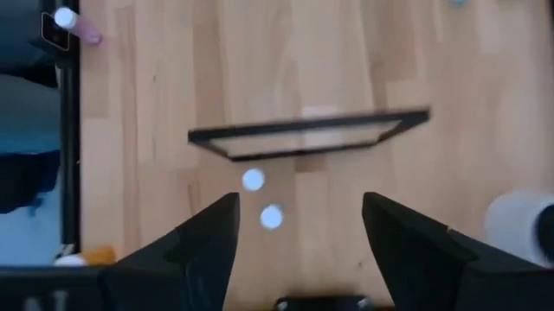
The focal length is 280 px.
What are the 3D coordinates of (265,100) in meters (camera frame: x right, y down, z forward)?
(-0.014, -0.070, 0.368)

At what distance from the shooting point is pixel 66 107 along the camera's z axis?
43.6cm

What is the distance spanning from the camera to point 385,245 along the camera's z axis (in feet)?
0.29

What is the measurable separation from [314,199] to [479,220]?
0.738ft

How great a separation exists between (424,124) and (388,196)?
11.4 cm

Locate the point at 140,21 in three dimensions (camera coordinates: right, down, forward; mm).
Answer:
(-215, -211, 441)

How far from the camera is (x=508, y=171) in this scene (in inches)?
15.03

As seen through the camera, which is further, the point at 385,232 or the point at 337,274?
the point at 337,274

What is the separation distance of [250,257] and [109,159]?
261 mm

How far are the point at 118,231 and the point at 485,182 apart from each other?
1.740ft

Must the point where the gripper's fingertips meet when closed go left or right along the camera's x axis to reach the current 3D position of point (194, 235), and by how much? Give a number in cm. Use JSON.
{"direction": "left", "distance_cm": 3.1}

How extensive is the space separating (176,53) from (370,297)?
454 mm

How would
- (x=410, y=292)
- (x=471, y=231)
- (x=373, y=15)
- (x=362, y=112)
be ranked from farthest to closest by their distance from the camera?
(x=373, y=15) > (x=471, y=231) > (x=362, y=112) > (x=410, y=292)

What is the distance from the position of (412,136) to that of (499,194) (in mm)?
139

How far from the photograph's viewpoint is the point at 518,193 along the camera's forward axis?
374 millimetres

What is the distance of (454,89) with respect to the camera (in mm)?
396

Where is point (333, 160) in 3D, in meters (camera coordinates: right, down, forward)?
(0.081, 0.009, 0.401)

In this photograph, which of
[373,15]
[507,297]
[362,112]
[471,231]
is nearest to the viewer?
[507,297]

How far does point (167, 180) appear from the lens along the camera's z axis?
1.367 feet

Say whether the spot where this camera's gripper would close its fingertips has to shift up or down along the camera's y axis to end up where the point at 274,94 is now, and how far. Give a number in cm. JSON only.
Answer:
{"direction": "up", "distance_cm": 9.6}

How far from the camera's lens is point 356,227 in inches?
15.41

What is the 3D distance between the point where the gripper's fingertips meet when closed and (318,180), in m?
0.30

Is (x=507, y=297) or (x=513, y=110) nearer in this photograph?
(x=507, y=297)

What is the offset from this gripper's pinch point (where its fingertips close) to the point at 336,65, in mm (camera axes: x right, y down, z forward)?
(67, -134, 256)

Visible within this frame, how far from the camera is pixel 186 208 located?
41.1 cm

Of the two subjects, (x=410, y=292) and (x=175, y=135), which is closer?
(x=410, y=292)

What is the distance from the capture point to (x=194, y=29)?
1.419 ft
